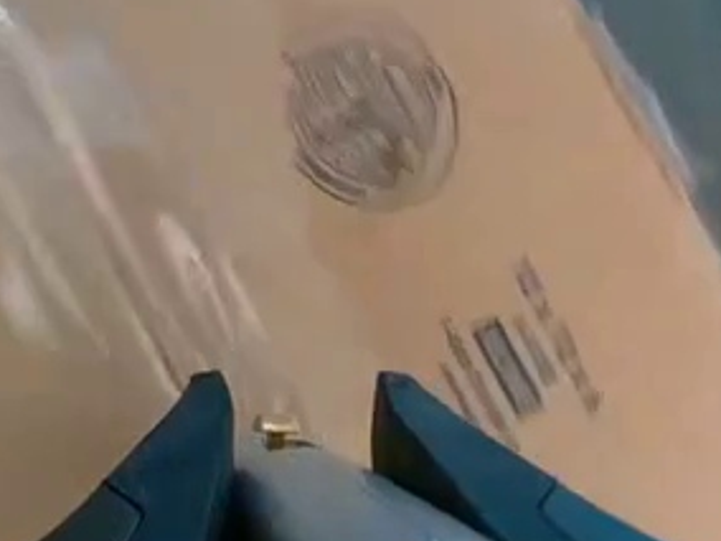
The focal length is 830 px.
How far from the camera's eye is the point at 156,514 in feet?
0.22

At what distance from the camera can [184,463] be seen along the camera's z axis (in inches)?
3.03

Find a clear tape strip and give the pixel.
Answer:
(29, 153)

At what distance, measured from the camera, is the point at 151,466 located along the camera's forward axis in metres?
0.08

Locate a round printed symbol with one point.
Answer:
(371,113)

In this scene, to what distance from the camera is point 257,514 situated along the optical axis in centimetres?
7.8
